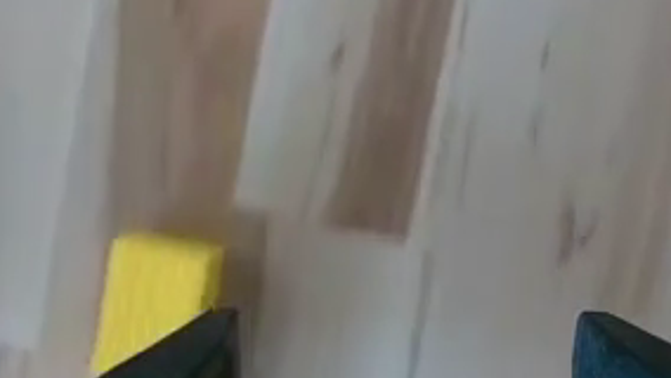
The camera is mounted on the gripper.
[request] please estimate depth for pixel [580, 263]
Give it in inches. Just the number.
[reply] 7.0
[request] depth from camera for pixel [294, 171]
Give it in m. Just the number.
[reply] 0.186
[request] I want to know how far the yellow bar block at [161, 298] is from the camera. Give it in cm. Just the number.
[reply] 17.7
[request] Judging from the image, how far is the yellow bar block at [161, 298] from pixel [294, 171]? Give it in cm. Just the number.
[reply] 4.3
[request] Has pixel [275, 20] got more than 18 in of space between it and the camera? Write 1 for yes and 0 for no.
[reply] 0
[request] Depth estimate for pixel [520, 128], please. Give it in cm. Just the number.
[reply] 17.8
